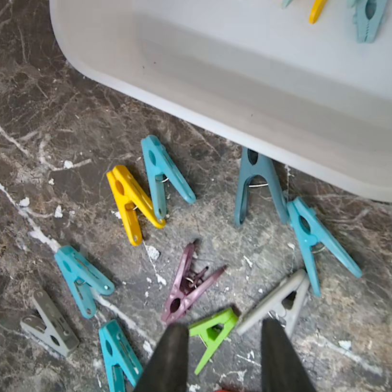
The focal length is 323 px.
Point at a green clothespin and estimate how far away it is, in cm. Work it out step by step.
Position in the image: (211, 332)
Edges: (192, 323), (219, 345)
Apparent span = √((219 − 192)² + (345 − 323)²) = 35 px
Real span ≈ 2.3 cm
Depth = focal length × real span / apparent span = 323 × 2.3 / 35 = 21.2 cm
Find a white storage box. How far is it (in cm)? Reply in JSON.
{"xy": [261, 79], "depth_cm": 21.4}
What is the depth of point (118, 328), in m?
0.251
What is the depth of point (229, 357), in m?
0.225
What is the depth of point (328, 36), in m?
0.200
